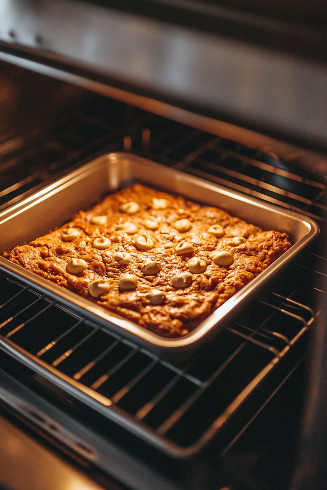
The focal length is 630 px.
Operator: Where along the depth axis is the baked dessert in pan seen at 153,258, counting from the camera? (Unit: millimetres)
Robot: 574
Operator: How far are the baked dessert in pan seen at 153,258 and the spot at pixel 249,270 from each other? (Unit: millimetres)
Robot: 88
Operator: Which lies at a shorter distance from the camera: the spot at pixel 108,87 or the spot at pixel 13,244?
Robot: spot at pixel 108,87
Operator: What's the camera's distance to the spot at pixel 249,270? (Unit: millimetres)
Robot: 554
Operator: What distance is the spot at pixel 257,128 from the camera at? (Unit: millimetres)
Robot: 393
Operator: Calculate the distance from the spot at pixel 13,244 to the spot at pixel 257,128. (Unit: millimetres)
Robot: 293
